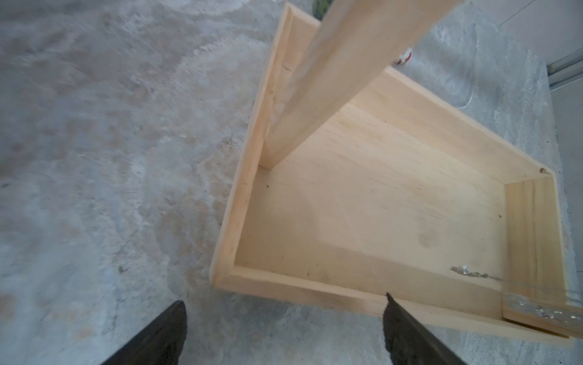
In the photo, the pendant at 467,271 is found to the right of the gripper.
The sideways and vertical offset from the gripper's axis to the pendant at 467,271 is 6.9in to the right and 2.4in down.
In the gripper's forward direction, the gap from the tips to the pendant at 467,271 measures 3.2in.
